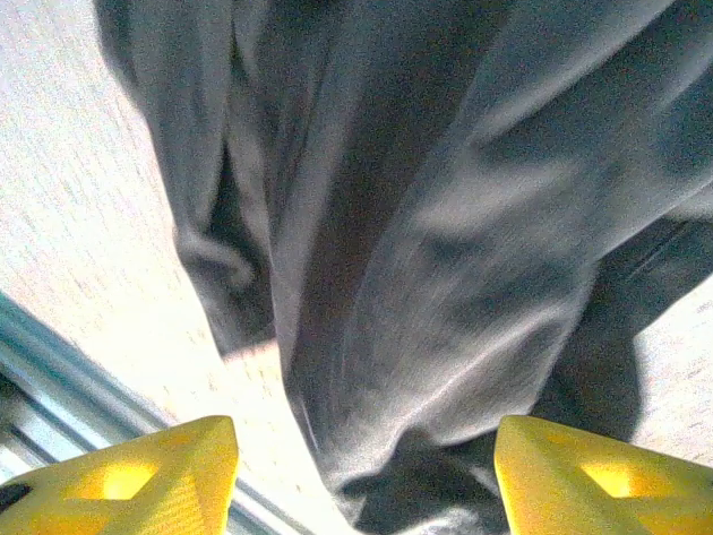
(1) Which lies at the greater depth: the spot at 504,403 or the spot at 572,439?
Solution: spot at 504,403
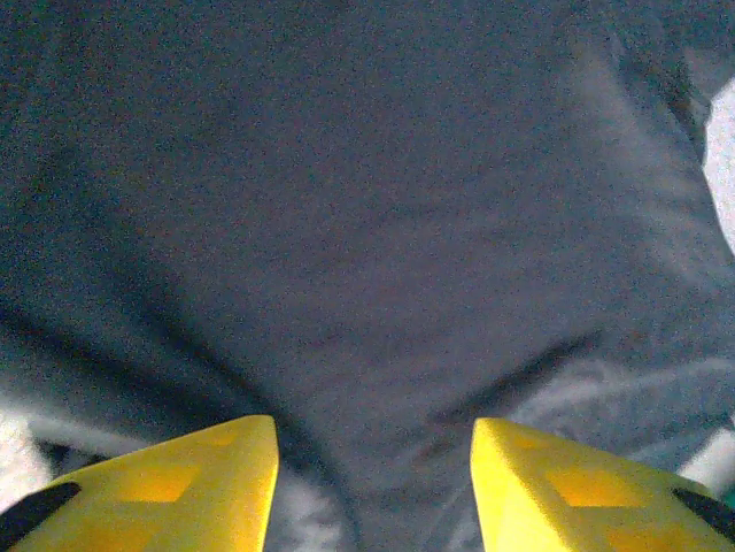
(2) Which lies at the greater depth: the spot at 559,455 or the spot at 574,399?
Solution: spot at 574,399
